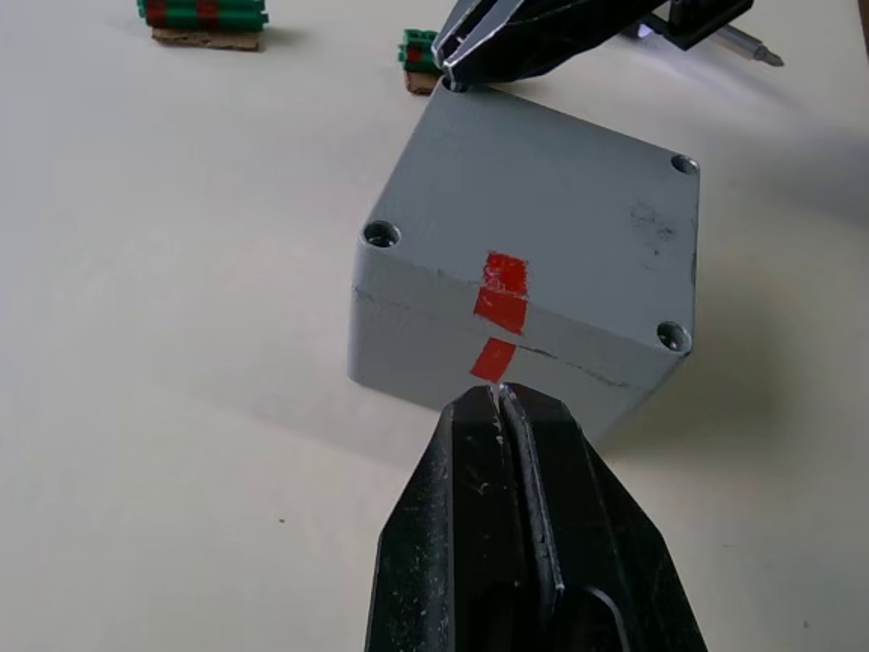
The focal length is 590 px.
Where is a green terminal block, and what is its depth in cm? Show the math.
Position in the image: (415, 56)
Edges: (419, 30), (419, 71)
Span in pixels = 71 - 30 = 41 px
Actual span ≈ 1.6 cm
Distance = focal length · actual span / span in pixels = 590 · 1.6 / 41 = 23.0 cm
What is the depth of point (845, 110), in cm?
33.3
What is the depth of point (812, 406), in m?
0.21
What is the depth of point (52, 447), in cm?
14.9
